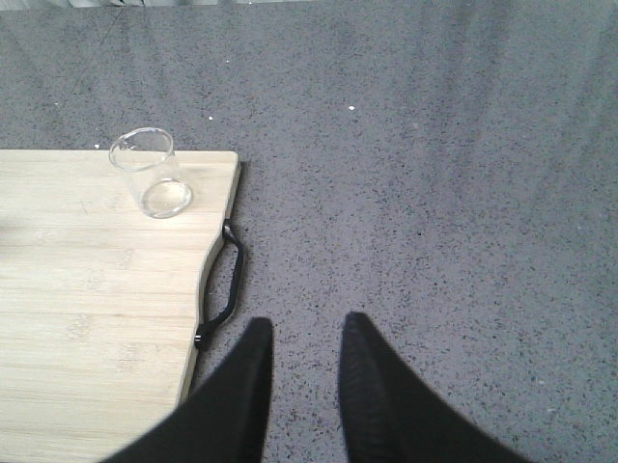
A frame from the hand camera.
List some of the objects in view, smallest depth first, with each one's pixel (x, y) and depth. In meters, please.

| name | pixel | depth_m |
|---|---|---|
| wooden tray | [98, 295] | 0.354 |
| clear glass cup | [145, 158] | 0.391 |

